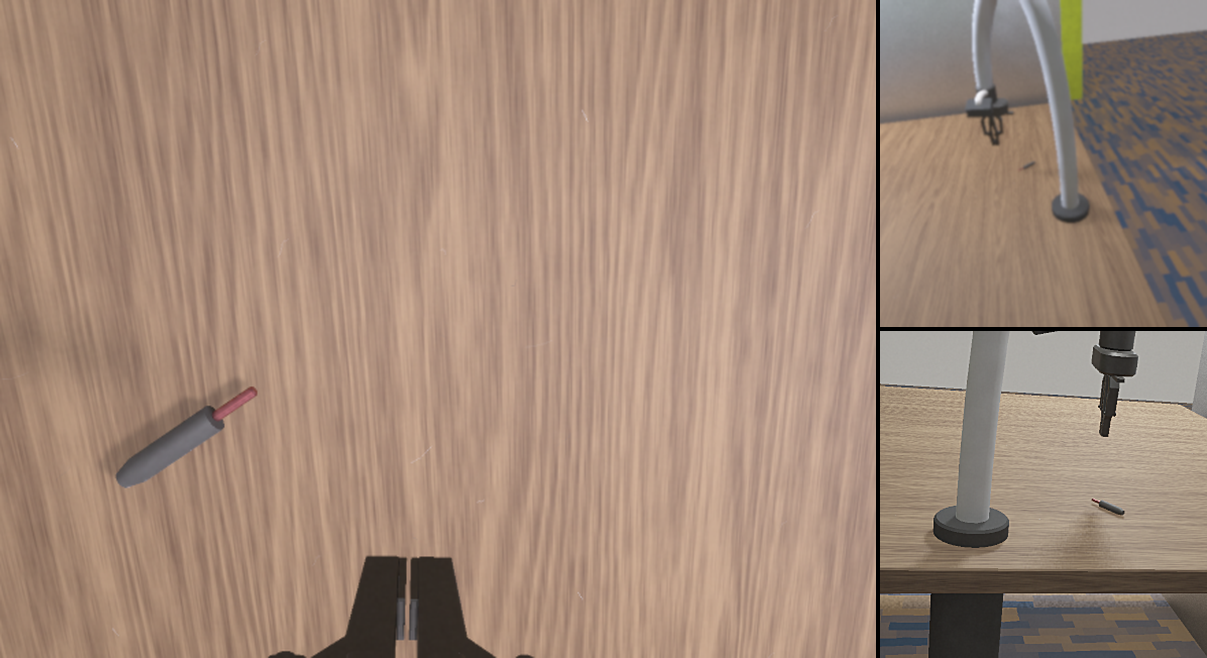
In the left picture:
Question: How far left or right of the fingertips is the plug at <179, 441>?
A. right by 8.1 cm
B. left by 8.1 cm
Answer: B. left by 8.1 cm

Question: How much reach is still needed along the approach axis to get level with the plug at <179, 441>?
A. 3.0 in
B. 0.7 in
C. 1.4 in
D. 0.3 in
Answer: A. 3.0 in

